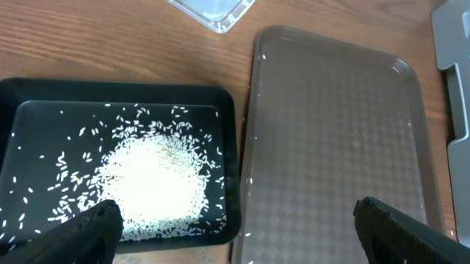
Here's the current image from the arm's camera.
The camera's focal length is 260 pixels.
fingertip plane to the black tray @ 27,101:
21.8cm.
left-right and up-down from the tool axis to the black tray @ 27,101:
Left: 25.3cm, down: 4.4cm.
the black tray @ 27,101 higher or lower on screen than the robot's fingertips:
Higher.
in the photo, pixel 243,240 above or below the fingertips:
Below.
